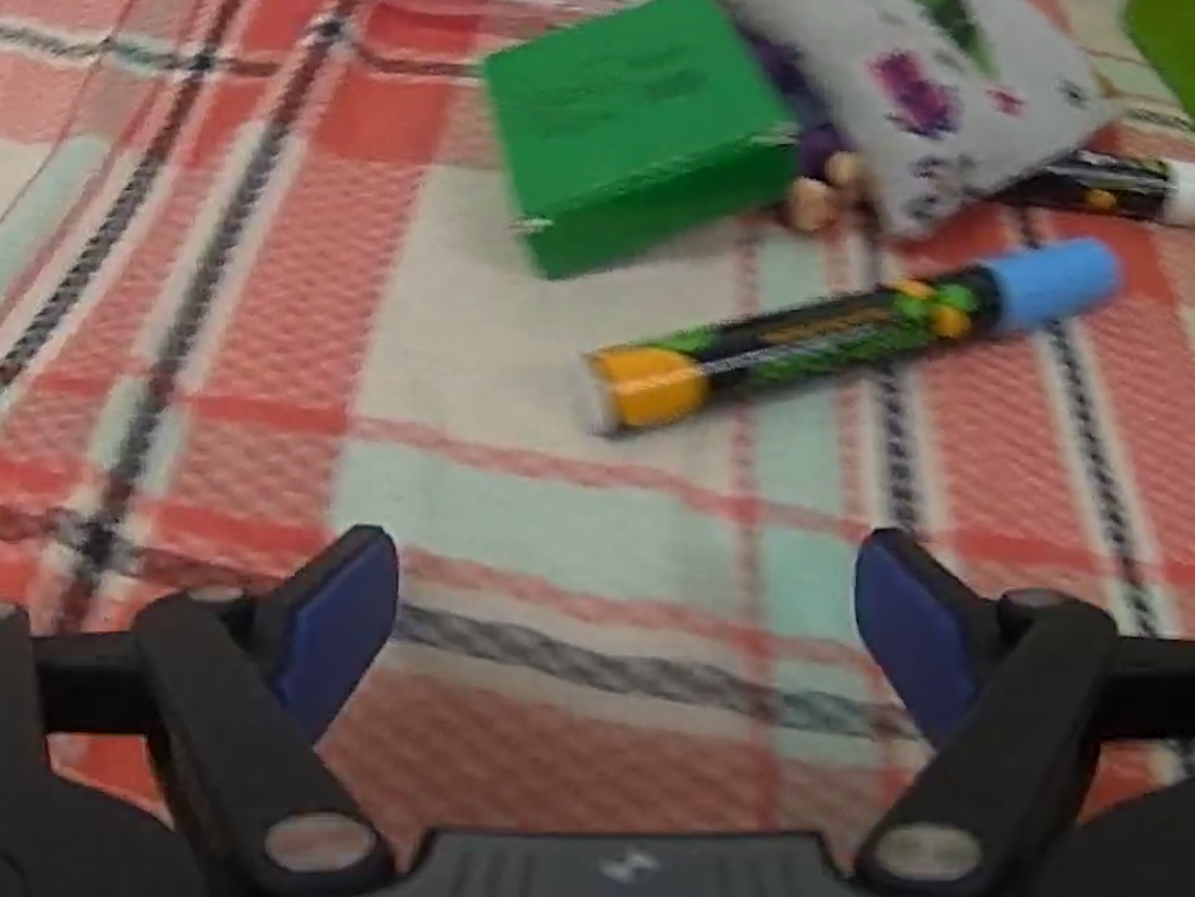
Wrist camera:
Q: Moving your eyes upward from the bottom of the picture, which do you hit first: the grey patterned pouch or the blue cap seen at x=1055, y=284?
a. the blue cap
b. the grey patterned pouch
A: a. the blue cap
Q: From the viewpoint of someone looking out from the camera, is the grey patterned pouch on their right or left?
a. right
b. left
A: a. right
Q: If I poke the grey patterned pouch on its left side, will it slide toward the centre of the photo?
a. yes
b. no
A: b. no
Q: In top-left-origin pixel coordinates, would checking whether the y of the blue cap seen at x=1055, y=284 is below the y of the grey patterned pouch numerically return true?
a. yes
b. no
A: b. no
